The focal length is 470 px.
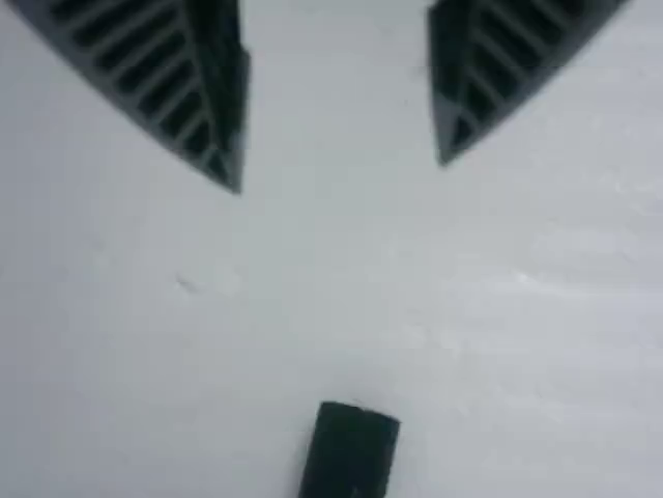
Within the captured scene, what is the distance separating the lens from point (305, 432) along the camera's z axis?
0.25 m

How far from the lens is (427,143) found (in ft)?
0.72

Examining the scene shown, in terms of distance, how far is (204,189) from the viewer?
231mm

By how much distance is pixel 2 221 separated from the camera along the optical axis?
24.2 cm

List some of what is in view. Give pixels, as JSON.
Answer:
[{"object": "black sleeve", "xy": [351, 451]}]

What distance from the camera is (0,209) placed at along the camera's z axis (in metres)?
0.24
